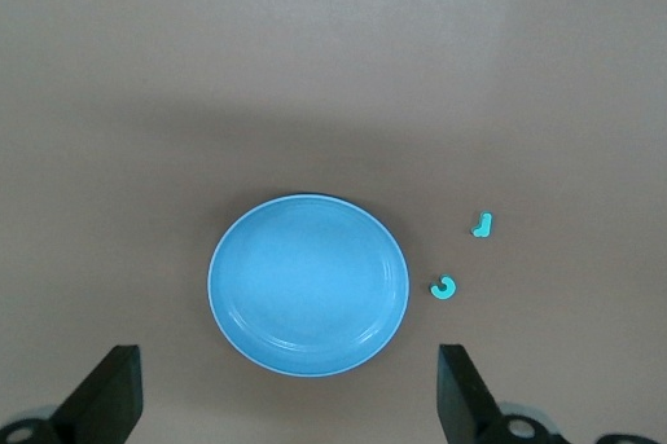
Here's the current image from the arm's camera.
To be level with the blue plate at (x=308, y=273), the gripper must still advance 34.2 centimetres.
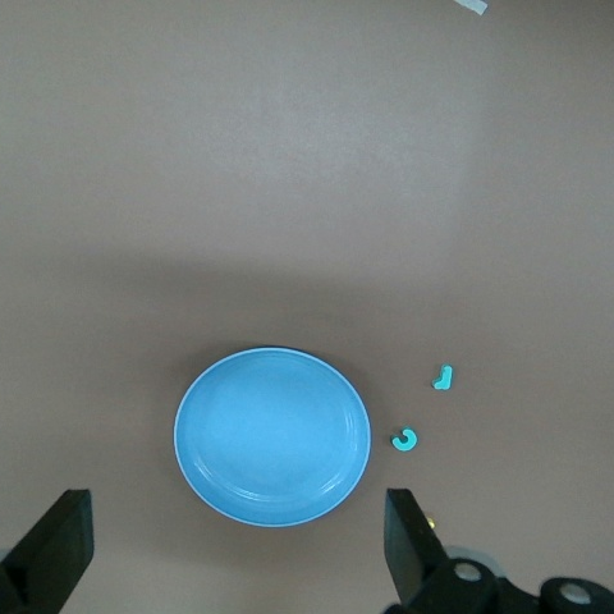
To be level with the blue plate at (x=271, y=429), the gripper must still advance 34.6 centimetres.
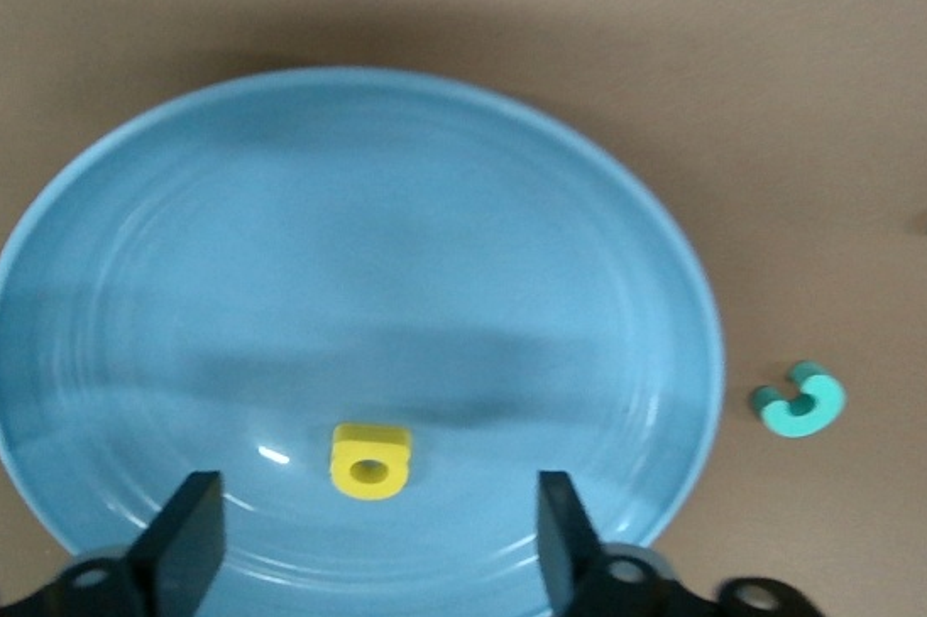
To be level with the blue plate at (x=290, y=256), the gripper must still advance 2.0 centimetres.
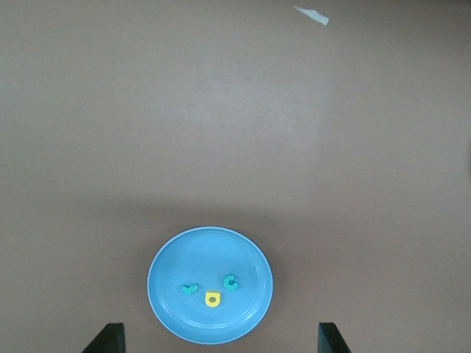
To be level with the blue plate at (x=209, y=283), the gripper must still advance 36.5 centimetres.
